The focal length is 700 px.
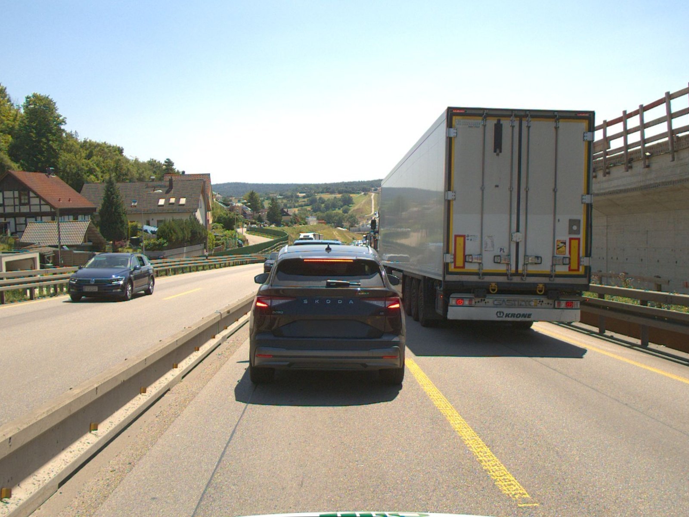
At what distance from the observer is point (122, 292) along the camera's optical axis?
22.2m

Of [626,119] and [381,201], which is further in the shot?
[381,201]

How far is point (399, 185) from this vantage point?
19.9 meters

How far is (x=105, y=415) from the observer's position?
565 cm

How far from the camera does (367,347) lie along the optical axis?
7158 millimetres

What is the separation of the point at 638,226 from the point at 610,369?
14.7 metres

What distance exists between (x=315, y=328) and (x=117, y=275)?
1681 cm

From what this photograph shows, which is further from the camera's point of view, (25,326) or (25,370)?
(25,326)

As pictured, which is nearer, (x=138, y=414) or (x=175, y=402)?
(x=138, y=414)

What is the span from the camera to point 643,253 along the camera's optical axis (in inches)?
885

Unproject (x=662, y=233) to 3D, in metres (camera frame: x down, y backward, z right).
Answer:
(-0.73, -21.26, 9.66)

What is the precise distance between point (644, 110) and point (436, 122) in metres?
9.31

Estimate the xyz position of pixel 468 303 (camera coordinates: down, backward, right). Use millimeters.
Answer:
(719, -11834, 2103)

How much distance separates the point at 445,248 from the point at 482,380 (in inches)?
150

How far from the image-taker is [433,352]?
11.0 meters

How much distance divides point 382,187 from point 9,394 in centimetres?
1902

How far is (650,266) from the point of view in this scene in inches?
871

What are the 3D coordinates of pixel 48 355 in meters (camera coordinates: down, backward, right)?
(1.40, -10.53, -4.51)

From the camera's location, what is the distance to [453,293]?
12042mm

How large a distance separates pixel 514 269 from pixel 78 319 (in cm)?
1020

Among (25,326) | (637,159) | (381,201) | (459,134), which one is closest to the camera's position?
(459,134)

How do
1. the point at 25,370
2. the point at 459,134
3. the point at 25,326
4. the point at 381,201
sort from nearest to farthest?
the point at 25,370 → the point at 459,134 → the point at 25,326 → the point at 381,201

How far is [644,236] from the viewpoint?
882 inches
